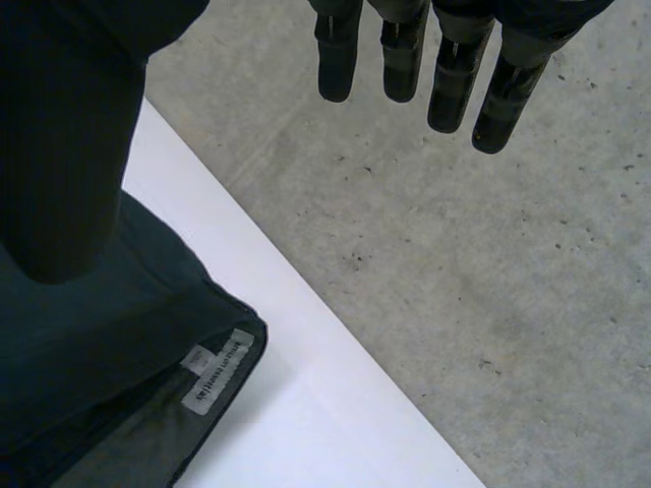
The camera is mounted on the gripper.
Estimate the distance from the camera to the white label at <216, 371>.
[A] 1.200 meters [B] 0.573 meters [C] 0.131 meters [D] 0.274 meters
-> D
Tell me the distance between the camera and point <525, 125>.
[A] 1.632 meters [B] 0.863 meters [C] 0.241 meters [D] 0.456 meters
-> D
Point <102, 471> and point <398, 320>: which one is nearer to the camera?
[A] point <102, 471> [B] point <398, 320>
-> A
